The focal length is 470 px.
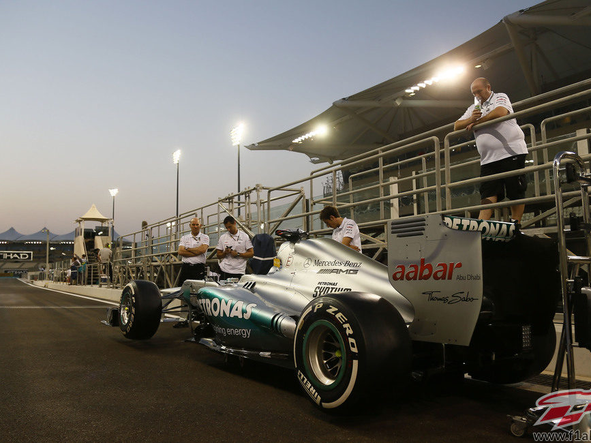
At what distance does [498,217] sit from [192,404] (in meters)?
3.95

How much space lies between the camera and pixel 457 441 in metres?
2.65

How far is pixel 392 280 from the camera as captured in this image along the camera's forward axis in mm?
3299

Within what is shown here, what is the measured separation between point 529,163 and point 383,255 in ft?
15.0

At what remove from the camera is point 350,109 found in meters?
22.7

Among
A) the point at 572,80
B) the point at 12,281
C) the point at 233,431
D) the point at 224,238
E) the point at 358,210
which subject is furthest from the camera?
the point at 12,281

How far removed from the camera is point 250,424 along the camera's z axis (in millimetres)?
2977

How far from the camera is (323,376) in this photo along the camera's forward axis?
317 cm

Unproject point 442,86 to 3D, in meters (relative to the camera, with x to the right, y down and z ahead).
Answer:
(6.33, -5.81, 20.19)

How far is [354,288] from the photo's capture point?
3854 millimetres

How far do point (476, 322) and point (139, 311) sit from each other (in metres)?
4.12

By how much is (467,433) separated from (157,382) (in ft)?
8.45

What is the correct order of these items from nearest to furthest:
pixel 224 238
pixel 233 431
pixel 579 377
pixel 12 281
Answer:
pixel 233 431, pixel 579 377, pixel 224 238, pixel 12 281

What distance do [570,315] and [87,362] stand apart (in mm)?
4496

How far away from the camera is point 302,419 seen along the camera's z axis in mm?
3086

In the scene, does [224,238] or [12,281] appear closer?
[224,238]

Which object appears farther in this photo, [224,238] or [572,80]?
[572,80]

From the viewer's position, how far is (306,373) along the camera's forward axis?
322 centimetres

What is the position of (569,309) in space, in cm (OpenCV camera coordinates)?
(151, 48, 256)

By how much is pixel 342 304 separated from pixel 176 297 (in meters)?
3.63

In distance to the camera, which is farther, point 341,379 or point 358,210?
point 358,210

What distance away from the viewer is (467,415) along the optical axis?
10.3 ft

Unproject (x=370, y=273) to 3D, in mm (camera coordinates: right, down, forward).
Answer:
(614, 427, 3862)
